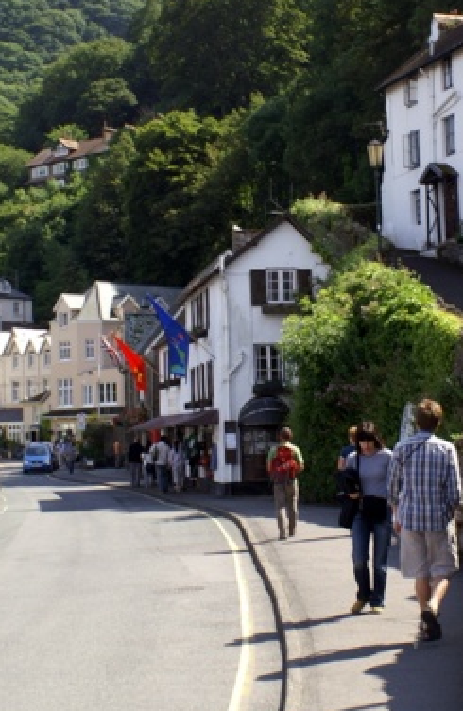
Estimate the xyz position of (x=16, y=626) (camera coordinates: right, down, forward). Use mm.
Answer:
(-2145, 2700, 14247)

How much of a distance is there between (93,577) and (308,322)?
15781mm

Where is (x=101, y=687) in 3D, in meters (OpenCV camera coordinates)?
(-0.97, 2.47, 10.65)

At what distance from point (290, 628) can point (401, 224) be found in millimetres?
45444

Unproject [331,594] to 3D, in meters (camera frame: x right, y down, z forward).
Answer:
(1.06, 2.52, 14.99)

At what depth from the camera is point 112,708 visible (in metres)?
9.84

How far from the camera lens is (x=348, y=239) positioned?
47.5 m

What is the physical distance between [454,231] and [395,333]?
71.1 ft

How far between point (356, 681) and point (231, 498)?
3288cm

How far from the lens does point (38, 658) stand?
1210 centimetres

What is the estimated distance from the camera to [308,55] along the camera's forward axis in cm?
7865

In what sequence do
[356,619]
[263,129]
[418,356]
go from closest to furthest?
1. [356,619]
2. [418,356]
3. [263,129]

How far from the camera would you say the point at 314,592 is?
1528 centimetres

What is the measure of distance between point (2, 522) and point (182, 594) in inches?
659

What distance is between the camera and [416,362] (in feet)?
101

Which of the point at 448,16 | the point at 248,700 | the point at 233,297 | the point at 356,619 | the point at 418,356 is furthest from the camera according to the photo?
the point at 448,16

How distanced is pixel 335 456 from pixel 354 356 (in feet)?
8.59

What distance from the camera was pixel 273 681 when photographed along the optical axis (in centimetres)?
1067

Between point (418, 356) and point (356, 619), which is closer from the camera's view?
point (356, 619)

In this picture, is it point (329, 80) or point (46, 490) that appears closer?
point (46, 490)

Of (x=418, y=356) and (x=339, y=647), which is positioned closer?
(x=339, y=647)

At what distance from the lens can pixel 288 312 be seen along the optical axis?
46980 millimetres

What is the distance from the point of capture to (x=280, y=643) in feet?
40.7
